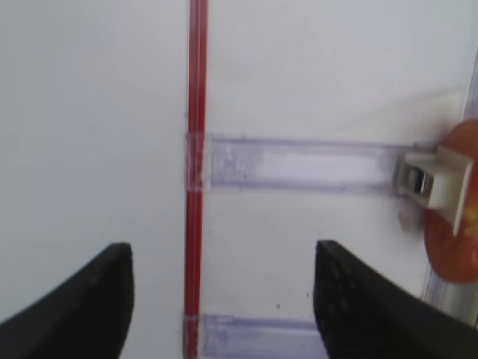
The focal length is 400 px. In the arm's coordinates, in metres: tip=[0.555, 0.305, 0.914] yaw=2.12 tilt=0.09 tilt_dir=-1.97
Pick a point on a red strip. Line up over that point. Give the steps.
Red strip: at (199, 38)
Going straight down, the gripper lands at: (232, 156)
Gap right in the picture ~ -0.020 m
Gap up in the picture ~ 0.071 m
Picture right, in the arm's axes = (cos(yaw), sin(yaw)) = (cos(2.12), sin(2.12)) = (-0.522, 0.853)
Picture up, in the arm's axes = (-sin(yaw), cos(yaw)) = (-0.853, -0.522)
Move = gap right * picture right + gap up * picture up = -0.020 * (-0.522, 0.853) + 0.071 * (-0.853, -0.522) = (-0.050, -0.054) m
New position = tip + move = (0.555, 0.305) + (-0.050, -0.054) = (0.505, 0.251) m
Length of the move = sqrt((-0.050)**2 + (-0.054)**2) = 0.074 m
Already lined up (within 0.02 m)? 0.074 >= 0.02, so no
